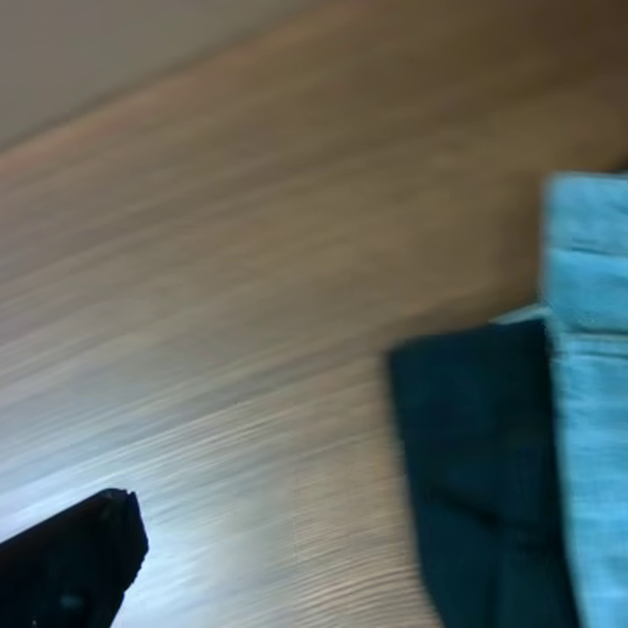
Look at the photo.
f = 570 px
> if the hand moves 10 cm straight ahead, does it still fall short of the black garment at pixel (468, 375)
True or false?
True
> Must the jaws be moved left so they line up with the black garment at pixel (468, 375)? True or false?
False
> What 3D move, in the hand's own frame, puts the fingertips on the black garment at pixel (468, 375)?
Right 3.3 cm / down 7.5 cm / forward 17.2 cm
